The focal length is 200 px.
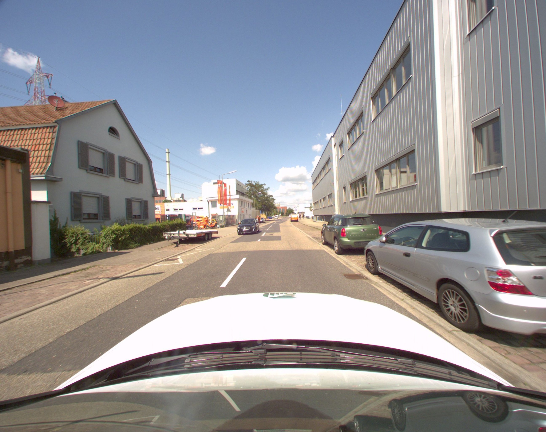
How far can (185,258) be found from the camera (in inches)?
326

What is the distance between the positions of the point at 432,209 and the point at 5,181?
608 inches

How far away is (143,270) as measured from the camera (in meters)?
6.57

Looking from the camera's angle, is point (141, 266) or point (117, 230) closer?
point (141, 266)

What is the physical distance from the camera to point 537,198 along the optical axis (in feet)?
17.6

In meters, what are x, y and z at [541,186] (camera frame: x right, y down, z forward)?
(6.86, -0.72, 5.30)

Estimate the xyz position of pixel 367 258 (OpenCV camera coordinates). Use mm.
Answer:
(2474, 1191, 5604)

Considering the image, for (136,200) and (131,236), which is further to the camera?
(136,200)

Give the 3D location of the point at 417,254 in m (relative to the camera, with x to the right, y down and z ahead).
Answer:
(2.41, 0.67, 3.51)

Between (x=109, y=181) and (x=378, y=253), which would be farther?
(x=109, y=181)

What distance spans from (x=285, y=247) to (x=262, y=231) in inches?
433

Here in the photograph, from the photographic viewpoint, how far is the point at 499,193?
6.33 meters

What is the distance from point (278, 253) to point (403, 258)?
4.95 meters

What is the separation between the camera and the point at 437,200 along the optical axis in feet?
25.9

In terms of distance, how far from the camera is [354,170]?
1788 cm

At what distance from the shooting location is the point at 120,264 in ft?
24.6

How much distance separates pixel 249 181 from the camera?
234 feet

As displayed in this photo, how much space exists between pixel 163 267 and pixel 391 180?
12.1 m

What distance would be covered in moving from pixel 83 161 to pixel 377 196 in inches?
730

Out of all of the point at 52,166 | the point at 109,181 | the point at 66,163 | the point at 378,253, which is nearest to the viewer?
the point at 378,253

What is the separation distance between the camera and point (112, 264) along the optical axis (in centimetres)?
765

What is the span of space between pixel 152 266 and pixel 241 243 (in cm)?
549

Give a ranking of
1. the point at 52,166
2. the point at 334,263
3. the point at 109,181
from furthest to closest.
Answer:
the point at 109,181, the point at 52,166, the point at 334,263
